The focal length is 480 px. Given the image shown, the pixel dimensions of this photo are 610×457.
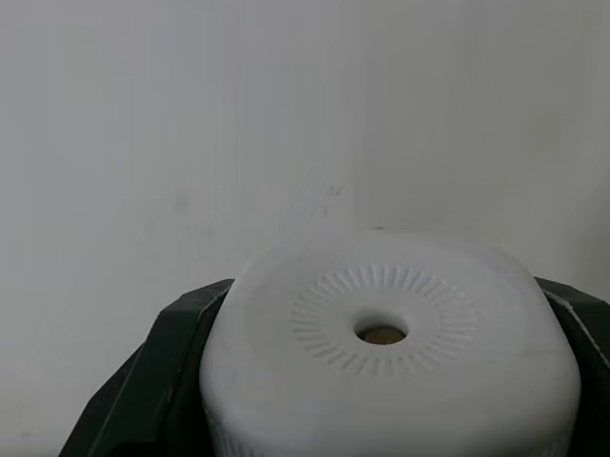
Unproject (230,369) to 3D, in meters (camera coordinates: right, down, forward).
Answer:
(-0.010, 0.019, 0.066)

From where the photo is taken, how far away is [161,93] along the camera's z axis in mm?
171

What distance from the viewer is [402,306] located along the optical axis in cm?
7.9

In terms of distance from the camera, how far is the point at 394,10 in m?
0.17

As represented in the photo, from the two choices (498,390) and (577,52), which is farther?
(577,52)

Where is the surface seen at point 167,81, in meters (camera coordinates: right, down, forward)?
(-0.047, -0.051, 0.169)

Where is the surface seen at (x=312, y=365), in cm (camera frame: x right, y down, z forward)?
(0.1, 1.9, 6.6)

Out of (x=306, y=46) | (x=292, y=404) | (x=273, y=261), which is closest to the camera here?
(x=292, y=404)

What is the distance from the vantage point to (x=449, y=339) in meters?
0.07

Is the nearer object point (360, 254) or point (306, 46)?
point (360, 254)

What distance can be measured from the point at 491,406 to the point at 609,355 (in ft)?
0.06

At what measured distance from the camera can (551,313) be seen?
7.4 cm

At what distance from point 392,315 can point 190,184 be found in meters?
0.13

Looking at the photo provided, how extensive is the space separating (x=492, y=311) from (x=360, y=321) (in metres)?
0.02

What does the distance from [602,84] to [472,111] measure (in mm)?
62

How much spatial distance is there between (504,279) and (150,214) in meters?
0.15

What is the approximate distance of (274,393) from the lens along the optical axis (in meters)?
0.06

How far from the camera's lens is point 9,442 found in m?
0.23

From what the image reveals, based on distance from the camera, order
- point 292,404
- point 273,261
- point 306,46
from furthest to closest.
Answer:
1. point 306,46
2. point 273,261
3. point 292,404

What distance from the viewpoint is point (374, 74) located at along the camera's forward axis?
182 mm

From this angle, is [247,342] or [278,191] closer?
[247,342]

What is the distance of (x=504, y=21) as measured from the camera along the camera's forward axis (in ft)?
0.60
